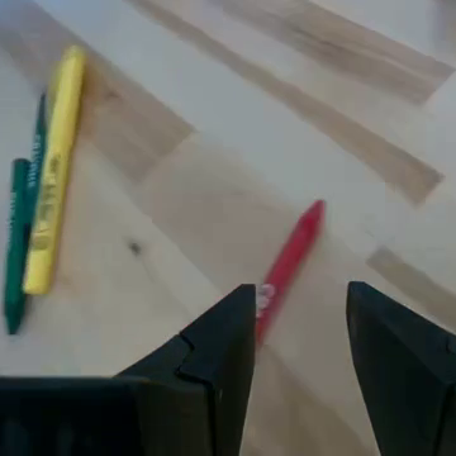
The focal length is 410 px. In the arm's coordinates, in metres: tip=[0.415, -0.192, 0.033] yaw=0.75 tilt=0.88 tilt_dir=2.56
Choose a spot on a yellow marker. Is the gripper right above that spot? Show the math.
Yellow marker: at (55, 184)
Going straight down, the gripper lands at: (325, 335)
Gap right in the image ~ -0.117 m
Gap up in the image ~ 0.074 m
Image right, in the arm's axes = (cos(yaw), sin(yaw)) = (cos(0.75), sin(0.75)) = (0.732, 0.682)
Image up, in the arm's axes = (-sin(yaw), cos(yaw)) = (-0.682, 0.732)
Move = gap right * image right + gap up * image up = -0.117 * (0.732, 0.682) + 0.074 * (-0.682, 0.732) = (-0.136, -0.026) m
Goal = tip + move = (0.415, -0.192) + (-0.136, -0.026) = (0.279, -0.218) m
Length of the move = sqrt((-0.136)**2 + (-0.026)**2) = 0.138 m
Lined up (within 0.02 m)? 0.138 >= 0.02, so no
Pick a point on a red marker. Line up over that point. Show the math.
Red marker: at (284, 264)
Going straight down, the gripper lands at: (325, 335)
Gap right in the image ~ -0.012 m
Gap up in the image ~ 0.025 m
Image right, in the arm's axes = (cos(yaw), sin(yaw)) = (cos(0.75), sin(0.75)) = (0.732, 0.682)
Image up, in the arm's axes = (-sin(yaw), cos(yaw)) = (-0.682, 0.732)
Move = gap right * image right + gap up * image up = -0.012 * (0.732, 0.682) + 0.025 * (-0.682, 0.732) = (-0.026, 0.010) m
Goal = tip + move = (0.415, -0.192) + (-0.026, 0.010) = (0.389, -0.182) m
Length of the move = sqrt((-0.026)**2 + 0.010**2) = 0.028 m
Already lined up (within 0.02 m)? 0.028 >= 0.02, so no
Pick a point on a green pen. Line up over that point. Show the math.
Green pen: at (18, 241)
Going straight down, the gripper lands at: (325, 335)
Gap right in the image ~ -0.131 m
Gap up in the image ~ 0.048 m
Image right, in the arm's axes = (cos(yaw), sin(yaw)) = (cos(0.75), sin(0.75)) = (0.732, 0.682)
Image up, in the arm's axes = (-sin(yaw), cos(yaw)) = (-0.682, 0.732)
Move = gap right * image right + gap up * image up = -0.131 * (0.732, 0.682) + 0.048 * (-0.682, 0.732) = (-0.129, -0.054) m
Goal = tip + move = (0.415, -0.192) + (-0.129, -0.054) = (0.286, -0.246) m
Length of the move = sqrt((-0.129)**2 + (-0.054)**2) = 0.140 m
Already lined up (within 0.02 m)? 0.140 >= 0.02, so no
